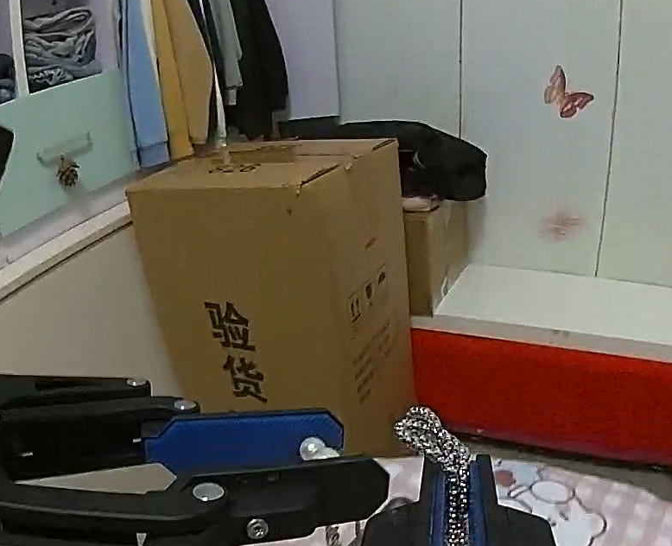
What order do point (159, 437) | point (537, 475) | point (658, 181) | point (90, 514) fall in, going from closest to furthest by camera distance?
point (90, 514)
point (159, 437)
point (537, 475)
point (658, 181)

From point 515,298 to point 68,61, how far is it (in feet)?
3.891

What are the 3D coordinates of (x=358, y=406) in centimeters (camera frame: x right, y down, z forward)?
(3.9, 24.7, 97.7)

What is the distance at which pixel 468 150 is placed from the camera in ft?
3.917

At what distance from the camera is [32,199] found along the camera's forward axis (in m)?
0.913

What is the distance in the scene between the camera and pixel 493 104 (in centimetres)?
127.3

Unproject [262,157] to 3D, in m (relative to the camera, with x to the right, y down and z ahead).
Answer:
(-0.144, -0.218, 0.994)

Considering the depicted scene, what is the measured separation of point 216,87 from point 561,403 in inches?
42.58

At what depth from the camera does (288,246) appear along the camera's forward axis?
2.740 feet

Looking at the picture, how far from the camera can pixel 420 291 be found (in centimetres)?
121.6

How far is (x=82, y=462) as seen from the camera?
0.138m

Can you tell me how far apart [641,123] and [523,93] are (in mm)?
300

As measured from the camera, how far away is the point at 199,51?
1114 mm

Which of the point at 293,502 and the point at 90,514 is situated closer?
the point at 90,514

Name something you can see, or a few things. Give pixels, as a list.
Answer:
- silver chain necklace (434,435)

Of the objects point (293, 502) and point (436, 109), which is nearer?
point (293, 502)

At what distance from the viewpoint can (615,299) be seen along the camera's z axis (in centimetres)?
119.0

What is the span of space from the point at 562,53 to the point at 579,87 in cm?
9.3
